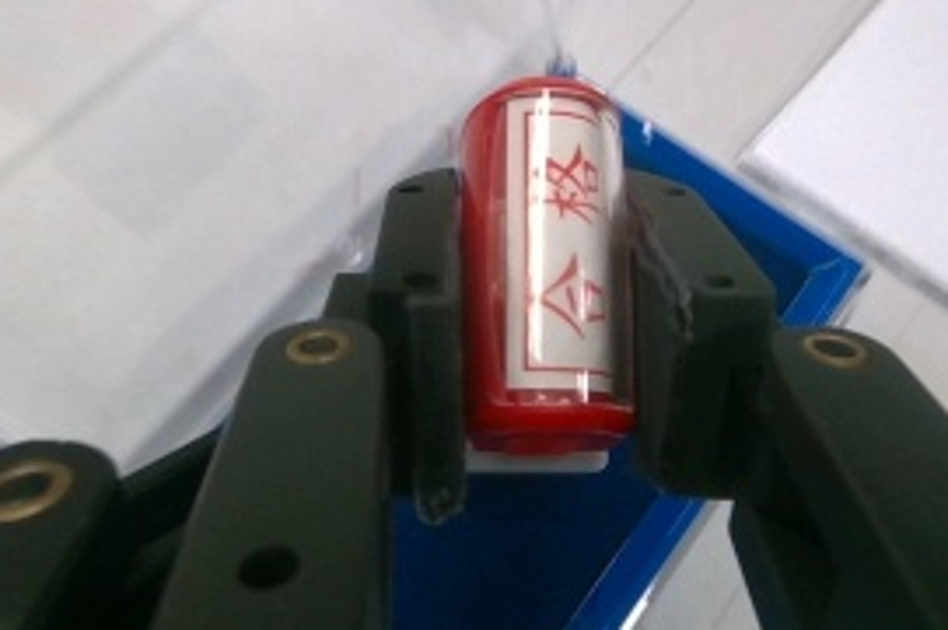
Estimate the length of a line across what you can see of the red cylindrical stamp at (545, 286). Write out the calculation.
True size: about 5.1 cm
Opposite edges: (540, 78), (550, 452)
Size in pixels = sqrt((550 - 540)^2 + (452 - 78)^2) = 374 px
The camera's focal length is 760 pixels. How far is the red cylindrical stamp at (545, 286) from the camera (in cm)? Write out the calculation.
Distance from the camera = focal length * true size / size in pixels = 760 * 5.1 / 374 = 10.4 cm
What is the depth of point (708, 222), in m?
0.098
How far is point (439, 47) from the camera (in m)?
0.199
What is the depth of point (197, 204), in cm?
18.2
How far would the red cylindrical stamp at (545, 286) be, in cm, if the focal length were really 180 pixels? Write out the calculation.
Distance from the camera = focal length * true size / size in pixels = 180 * 5.1 / 374 = 2.5 cm
